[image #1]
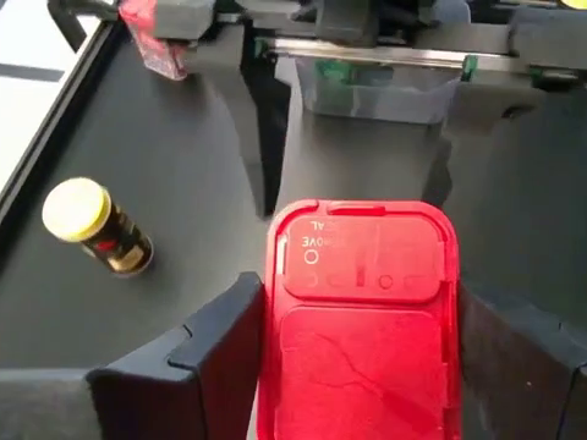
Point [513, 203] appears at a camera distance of 18.6 in.
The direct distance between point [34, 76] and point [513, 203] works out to 77.9 in.
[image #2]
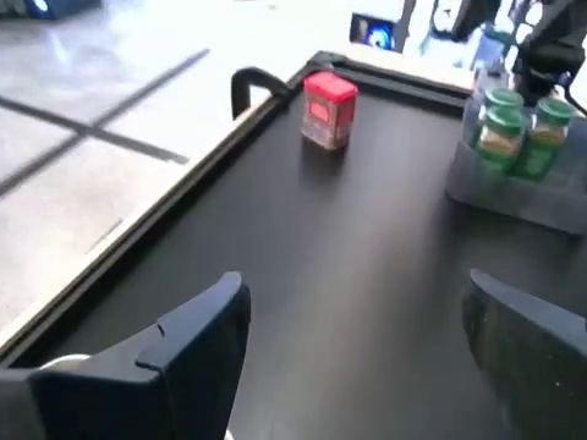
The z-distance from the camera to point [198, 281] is 16.1 in.
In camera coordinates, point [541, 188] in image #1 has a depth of 18.9 in.
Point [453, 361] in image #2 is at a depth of 13.7 in.
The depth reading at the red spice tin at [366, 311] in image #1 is 3.8 in.
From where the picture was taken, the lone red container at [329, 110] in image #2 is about 20.9 in away.
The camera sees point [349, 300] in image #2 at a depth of 15.5 in.
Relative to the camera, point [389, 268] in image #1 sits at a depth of 3.9 in.
